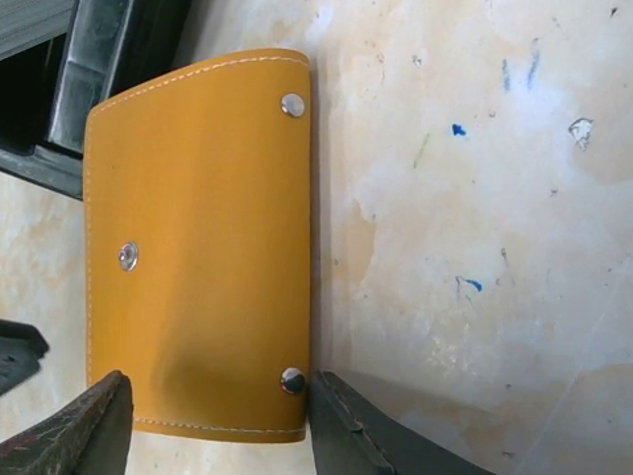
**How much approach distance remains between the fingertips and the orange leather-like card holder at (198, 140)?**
About 5.5 centimetres.

